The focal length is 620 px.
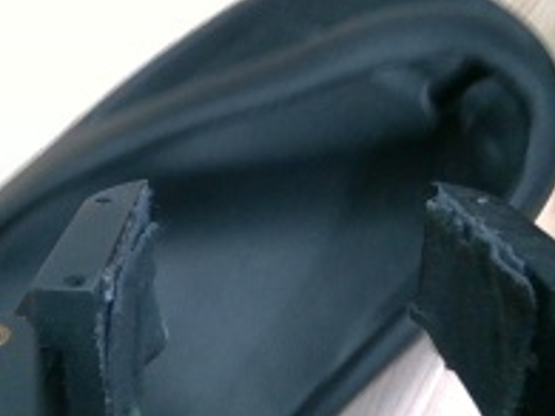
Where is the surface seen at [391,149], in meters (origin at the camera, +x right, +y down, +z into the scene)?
(0.038, -0.020, 0.216)

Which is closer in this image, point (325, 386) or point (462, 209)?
point (462, 209)

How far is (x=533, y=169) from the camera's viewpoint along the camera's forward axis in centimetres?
23.1

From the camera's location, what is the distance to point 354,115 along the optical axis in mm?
211

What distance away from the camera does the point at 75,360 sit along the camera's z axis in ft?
0.242

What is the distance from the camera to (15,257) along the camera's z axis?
0.164 meters

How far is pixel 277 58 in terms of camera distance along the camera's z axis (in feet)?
0.687

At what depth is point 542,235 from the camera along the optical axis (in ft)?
0.297

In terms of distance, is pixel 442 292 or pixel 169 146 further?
pixel 169 146

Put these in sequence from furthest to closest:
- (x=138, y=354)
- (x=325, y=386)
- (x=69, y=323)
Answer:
(x=325, y=386) → (x=138, y=354) → (x=69, y=323)

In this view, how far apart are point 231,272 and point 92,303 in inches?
4.32

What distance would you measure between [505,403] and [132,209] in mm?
61

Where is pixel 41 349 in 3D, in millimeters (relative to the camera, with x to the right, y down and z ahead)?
(-28, 17, 71)

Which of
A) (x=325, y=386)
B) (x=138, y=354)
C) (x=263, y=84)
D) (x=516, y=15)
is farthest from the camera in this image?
(x=516, y=15)

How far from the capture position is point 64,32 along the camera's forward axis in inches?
7.98

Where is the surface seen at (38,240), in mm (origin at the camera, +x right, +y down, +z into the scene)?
(-67, 9, 167)

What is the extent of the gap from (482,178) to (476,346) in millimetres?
144

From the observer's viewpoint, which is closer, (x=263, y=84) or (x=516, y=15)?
(x=263, y=84)

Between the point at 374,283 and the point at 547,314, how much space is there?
11.8 cm

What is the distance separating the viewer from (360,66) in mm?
210

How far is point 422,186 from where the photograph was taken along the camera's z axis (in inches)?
8.45

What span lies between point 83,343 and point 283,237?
12.0cm
